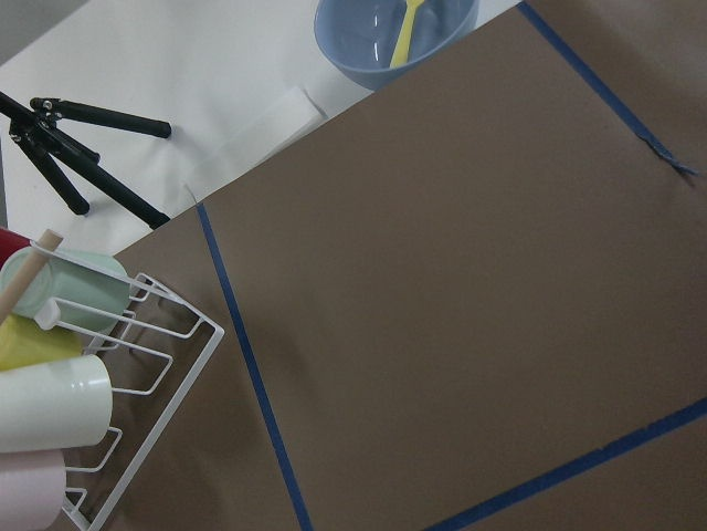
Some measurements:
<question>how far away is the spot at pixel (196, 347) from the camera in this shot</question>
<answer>Looks like 50.6 cm.</answer>
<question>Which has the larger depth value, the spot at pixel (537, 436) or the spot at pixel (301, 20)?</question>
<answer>The spot at pixel (301, 20) sits farther back.</answer>
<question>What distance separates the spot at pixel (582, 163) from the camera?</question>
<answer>Somewhere near 43.6 cm.</answer>
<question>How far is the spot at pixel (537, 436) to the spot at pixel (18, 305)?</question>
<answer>40.5 cm</answer>
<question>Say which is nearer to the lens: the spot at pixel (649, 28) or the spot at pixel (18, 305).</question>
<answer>Pretty sure it's the spot at pixel (18, 305).</answer>
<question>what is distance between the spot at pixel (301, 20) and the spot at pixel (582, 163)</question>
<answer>Approximately 50.6 cm.</answer>
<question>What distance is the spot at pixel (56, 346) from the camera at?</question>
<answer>Somewhere near 42.7 cm.</answer>
